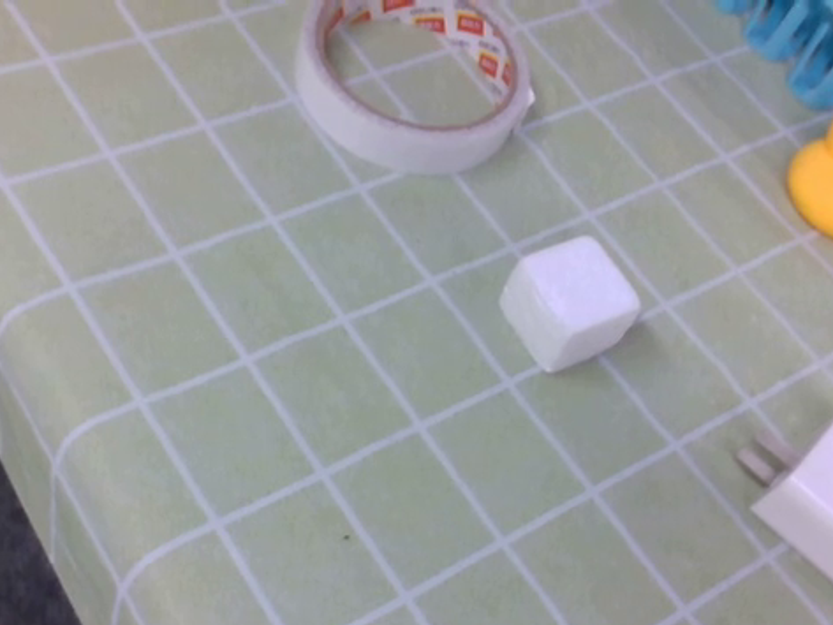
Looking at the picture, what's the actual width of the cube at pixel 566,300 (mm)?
about 42 millimetres
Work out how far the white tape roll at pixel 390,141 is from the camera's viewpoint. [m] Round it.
about 0.41 metres
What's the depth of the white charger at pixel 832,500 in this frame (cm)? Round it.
about 35 centimetres
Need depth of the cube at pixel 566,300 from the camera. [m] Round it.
about 0.37 metres
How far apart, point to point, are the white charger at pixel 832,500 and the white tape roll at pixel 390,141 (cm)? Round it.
about 20 centimetres
